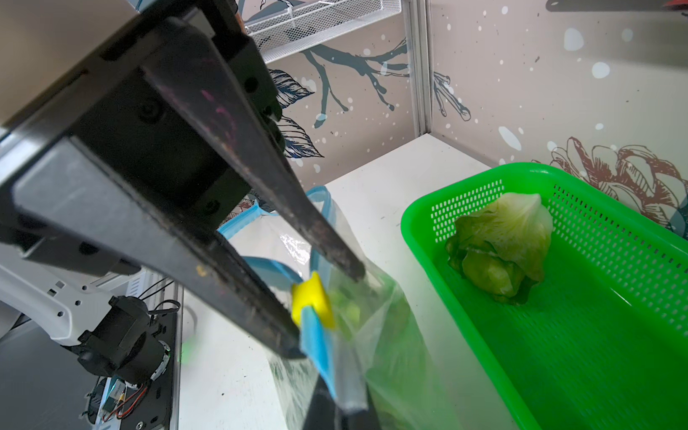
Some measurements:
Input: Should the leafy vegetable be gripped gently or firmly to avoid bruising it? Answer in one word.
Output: Gently
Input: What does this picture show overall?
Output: A robot gripper's dark fingers are over a clear, blue-edged plastic bag on a white table, next to a basket with a leafy vegetable in it, with a floral-patterned wall behind.
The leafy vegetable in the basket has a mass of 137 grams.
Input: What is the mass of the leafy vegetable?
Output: 137 grams
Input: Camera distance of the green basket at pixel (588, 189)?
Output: Around 15.9 in.
